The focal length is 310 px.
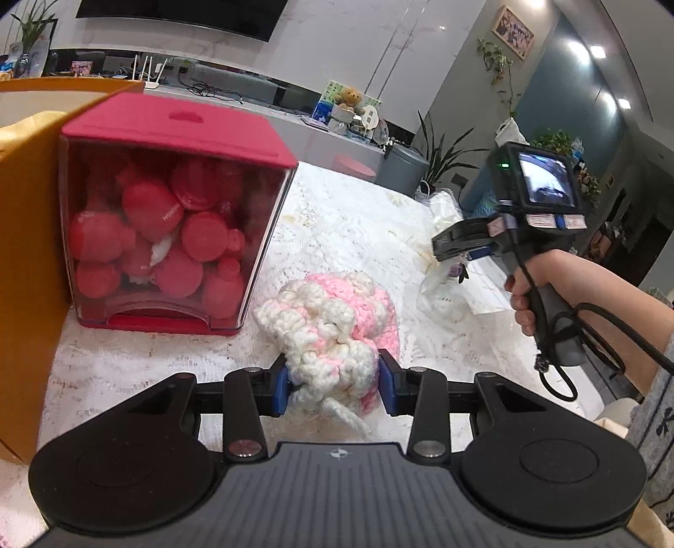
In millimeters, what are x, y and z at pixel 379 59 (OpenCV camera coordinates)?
(252, -1343, 1547)

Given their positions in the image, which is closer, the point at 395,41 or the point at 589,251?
the point at 395,41

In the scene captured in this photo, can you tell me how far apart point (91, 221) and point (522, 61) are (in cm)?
276.9

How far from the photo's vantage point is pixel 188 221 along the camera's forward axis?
0.138m

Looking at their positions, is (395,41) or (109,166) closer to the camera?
(109,166)

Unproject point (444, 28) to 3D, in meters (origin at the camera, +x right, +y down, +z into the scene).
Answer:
(0.688, -1.633, 1.452)

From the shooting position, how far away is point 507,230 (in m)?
0.231

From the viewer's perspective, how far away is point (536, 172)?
21.9 cm

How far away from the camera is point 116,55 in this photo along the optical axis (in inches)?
41.38

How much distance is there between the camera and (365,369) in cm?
13.1

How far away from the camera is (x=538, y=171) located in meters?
0.219

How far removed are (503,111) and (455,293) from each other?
2380 millimetres

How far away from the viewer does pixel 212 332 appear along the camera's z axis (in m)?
0.184

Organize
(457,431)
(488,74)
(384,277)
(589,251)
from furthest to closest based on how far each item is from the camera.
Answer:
1. (589,251)
2. (488,74)
3. (384,277)
4. (457,431)

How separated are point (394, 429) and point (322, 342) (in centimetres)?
9.2

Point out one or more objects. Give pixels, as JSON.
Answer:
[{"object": "lace-covered table", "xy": [127, 371]}]

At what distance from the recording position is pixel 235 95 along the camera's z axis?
4.866 ft

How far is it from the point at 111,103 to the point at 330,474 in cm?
19.3
